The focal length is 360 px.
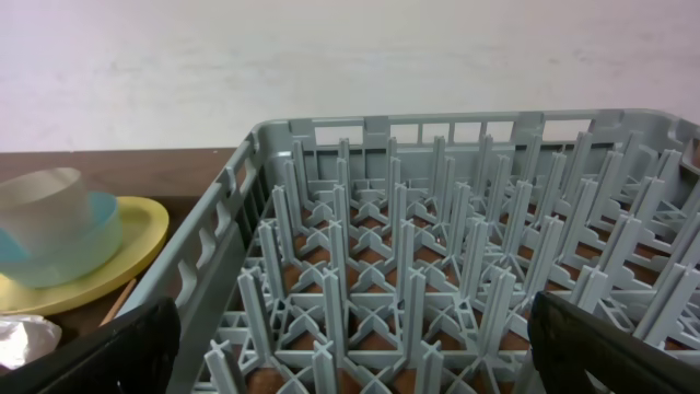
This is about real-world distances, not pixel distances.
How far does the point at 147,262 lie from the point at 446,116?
0.364 meters

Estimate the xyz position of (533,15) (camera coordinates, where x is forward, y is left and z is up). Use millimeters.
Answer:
(487, -258, 248)

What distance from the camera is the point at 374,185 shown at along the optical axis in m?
0.454

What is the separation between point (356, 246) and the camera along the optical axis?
0.360 meters

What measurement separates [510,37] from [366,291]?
0.419 meters

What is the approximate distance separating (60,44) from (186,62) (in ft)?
0.642

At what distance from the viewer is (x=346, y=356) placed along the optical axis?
0.256m

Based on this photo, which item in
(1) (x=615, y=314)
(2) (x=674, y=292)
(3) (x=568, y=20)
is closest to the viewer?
(2) (x=674, y=292)

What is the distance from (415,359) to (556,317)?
0.188 m

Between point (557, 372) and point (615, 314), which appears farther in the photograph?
point (615, 314)

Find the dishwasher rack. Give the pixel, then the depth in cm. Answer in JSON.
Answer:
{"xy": [438, 275], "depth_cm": 31.5}

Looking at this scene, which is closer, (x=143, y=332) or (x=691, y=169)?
(x=143, y=332)

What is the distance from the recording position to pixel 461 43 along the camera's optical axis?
0.508m

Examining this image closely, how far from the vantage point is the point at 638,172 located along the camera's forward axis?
0.423 meters

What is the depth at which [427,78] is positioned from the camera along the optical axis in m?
0.535

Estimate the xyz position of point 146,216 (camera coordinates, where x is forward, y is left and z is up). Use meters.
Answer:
(0.427, 0.243, -0.025)

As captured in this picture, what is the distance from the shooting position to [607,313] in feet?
0.899

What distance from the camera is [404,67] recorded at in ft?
1.735
